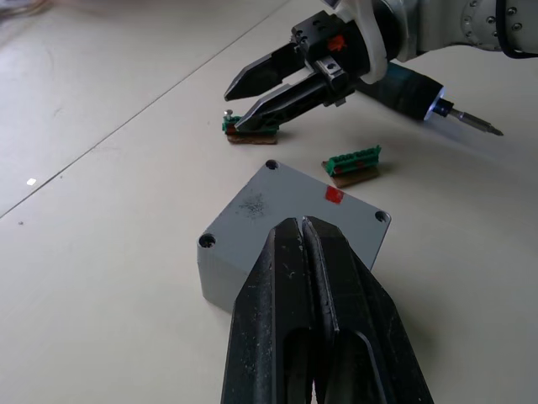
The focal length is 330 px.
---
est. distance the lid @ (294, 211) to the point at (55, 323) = 142 millimetres
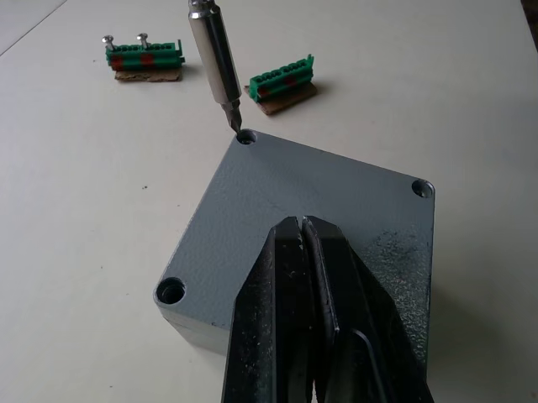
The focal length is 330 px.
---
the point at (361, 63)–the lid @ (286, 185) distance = 178 millimetres
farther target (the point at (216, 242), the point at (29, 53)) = the point at (29, 53)
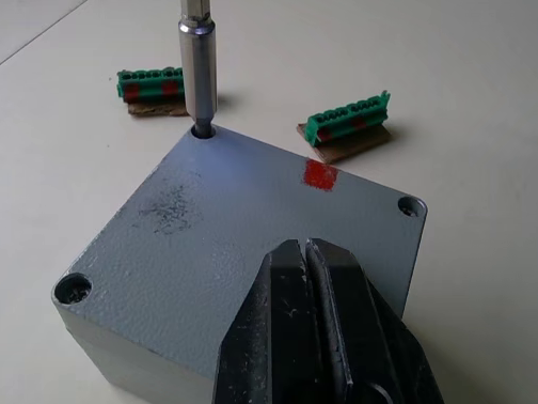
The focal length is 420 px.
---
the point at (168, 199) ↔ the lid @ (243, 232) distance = 24 millimetres
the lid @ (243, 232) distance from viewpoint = 111 millimetres
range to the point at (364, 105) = 215 millimetres
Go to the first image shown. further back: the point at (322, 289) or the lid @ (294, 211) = the lid @ (294, 211)
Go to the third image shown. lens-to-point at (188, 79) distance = 115 millimetres
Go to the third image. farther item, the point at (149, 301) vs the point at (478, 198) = the point at (478, 198)
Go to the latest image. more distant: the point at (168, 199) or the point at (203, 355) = the point at (168, 199)
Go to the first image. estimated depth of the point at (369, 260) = 159 millimetres
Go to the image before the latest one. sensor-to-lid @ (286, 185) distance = 115 millimetres
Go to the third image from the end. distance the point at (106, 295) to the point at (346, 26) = 232 millimetres
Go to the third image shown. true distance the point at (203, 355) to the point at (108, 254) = 36 millimetres
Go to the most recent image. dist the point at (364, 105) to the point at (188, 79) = 123 millimetres
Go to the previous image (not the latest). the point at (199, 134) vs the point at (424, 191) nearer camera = the point at (424, 191)
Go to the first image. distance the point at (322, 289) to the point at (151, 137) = 249 millimetres
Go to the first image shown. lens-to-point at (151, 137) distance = 277 millimetres
